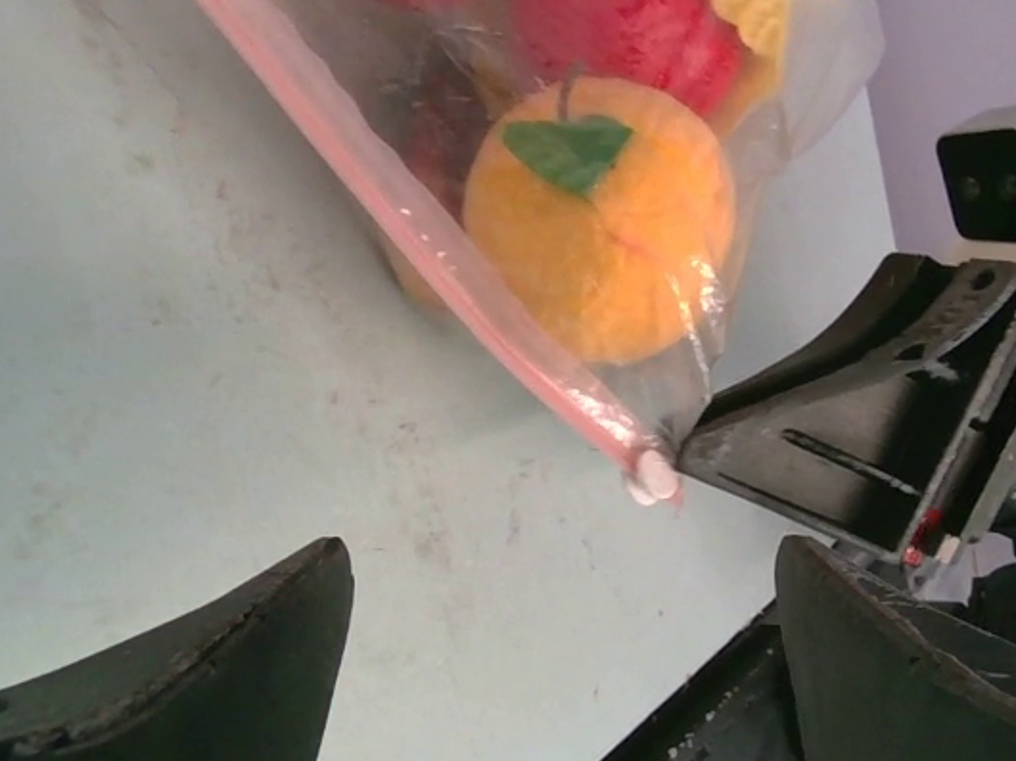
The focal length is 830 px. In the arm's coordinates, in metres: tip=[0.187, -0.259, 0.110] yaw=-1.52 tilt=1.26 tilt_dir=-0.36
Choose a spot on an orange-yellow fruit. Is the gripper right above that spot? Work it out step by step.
Orange-yellow fruit: pixel (612, 255)
Going straight down, the gripper lands at: (250, 572)
Gap right in the image ≈ 0.038 m
Gap up in the image ≈ 0.075 m
Image right, in the arm's axes = (cos(yaw), sin(yaw)) = (cos(-1.52), sin(-1.52)) = (0.051, -0.999)
Image up, in the arm's axes = (-sin(yaw), cos(yaw)) = (0.999, 0.051)
Move = gap right · image right + gap up · image up = 0.038 · (0.051, -0.999) + 0.075 · (0.999, 0.051) = (0.077, -0.034) m
Goal = tip + move = (0.187, -0.259) + (0.077, -0.034) = (0.264, -0.293) m
Distance to move = √(0.077² + (-0.034)²) = 0.084 m
Lined up (within 0.02 m)? 0.084 ≥ 0.02, so no
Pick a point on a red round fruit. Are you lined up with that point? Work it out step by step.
Red round fruit: pixel (656, 43)
Going straight down, the gripper lands at: (250, 572)
Gap right in the image ≈ 0.048 m
Gap up in the image ≈ 0.136 m
Image right, in the arm's axes = (cos(yaw), sin(yaw)) = (cos(-1.52), sin(-1.52)) = (0.051, -0.999)
Image up, in the arm's axes = (-sin(yaw), cos(yaw)) = (0.999, 0.051)
Move = gap right · image right + gap up · image up = 0.048 · (0.051, -0.999) + 0.136 · (0.999, 0.051) = (0.138, -0.041) m
Goal = tip + move = (0.187, -0.259) + (0.138, -0.041) = (0.325, -0.300) m
Distance to move = √(0.138² + (-0.041)²) = 0.144 m
Lined up (within 0.02 m)? 0.144 ≥ 0.02, so no
